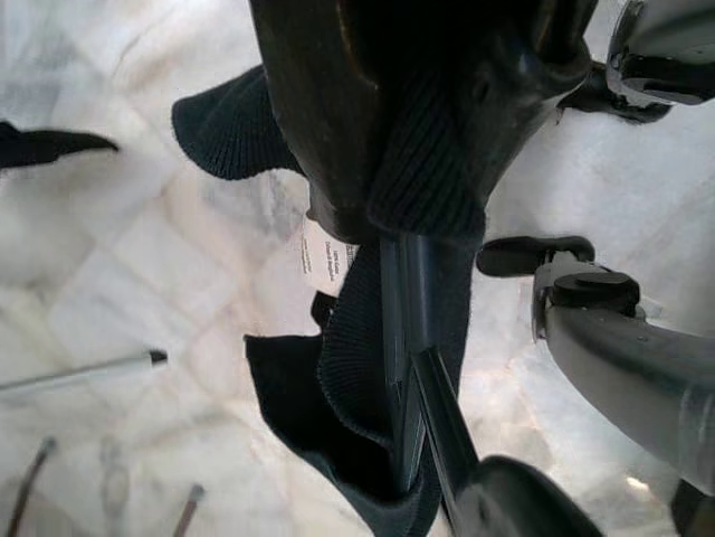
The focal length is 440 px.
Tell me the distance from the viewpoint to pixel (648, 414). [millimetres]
234 mm
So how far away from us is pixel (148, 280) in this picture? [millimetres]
923 mm
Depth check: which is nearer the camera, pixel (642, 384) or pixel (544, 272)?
pixel (642, 384)
